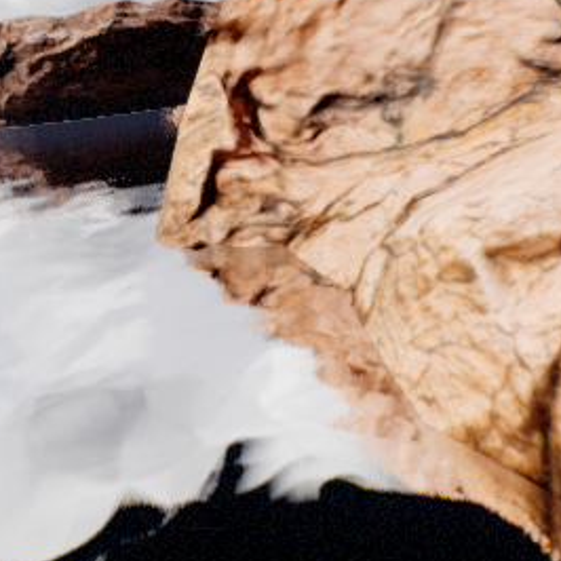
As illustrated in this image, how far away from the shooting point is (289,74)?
40.9 meters

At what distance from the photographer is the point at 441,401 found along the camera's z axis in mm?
19738

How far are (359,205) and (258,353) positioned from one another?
10.3 m

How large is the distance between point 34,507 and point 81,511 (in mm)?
1245

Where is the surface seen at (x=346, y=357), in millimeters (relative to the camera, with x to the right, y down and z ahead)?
(1924, 2284, 23525)

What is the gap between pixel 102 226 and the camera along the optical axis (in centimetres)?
3945

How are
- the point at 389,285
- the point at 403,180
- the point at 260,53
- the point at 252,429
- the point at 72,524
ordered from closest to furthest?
the point at 72,524, the point at 252,429, the point at 389,285, the point at 403,180, the point at 260,53

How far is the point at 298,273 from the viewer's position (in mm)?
30471

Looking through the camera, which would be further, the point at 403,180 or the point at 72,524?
the point at 403,180

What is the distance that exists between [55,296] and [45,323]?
281 cm

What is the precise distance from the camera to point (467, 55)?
36.2 m

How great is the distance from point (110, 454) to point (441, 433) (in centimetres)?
868

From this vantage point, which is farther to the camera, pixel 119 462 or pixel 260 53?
pixel 260 53

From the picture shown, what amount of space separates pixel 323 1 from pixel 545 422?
30.3 metres

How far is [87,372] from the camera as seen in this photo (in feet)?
76.8

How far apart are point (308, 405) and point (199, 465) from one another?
3.92m

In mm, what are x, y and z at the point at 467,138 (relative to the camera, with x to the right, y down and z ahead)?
(8979, -7191, 34943)

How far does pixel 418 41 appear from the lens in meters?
37.7

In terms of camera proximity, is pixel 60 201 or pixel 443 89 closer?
pixel 443 89

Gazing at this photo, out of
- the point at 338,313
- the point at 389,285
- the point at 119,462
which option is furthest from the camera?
the point at 338,313

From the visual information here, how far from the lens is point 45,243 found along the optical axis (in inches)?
1466

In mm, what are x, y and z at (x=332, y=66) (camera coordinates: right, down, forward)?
(3092, -12839, 40218)

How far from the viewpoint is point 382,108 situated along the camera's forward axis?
3902 cm
